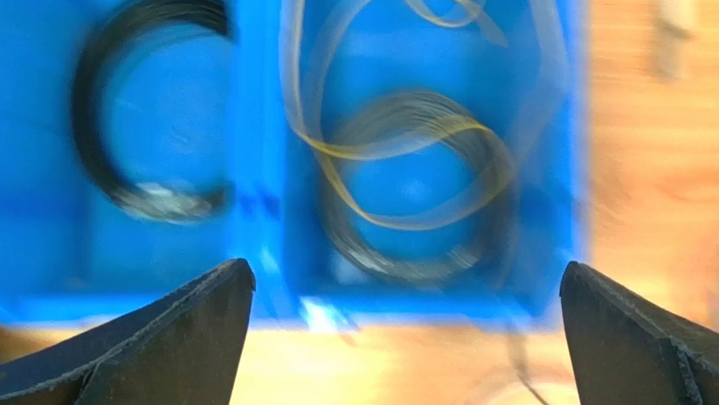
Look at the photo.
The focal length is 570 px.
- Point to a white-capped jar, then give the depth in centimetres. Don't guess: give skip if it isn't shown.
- skip
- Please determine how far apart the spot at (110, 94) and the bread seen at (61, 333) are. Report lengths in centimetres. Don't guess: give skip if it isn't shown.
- skip
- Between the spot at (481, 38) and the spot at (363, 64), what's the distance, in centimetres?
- 7.9 cm
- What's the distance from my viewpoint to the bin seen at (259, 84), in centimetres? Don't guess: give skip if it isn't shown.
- 26.7 cm
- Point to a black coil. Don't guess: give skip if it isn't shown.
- (156, 103)
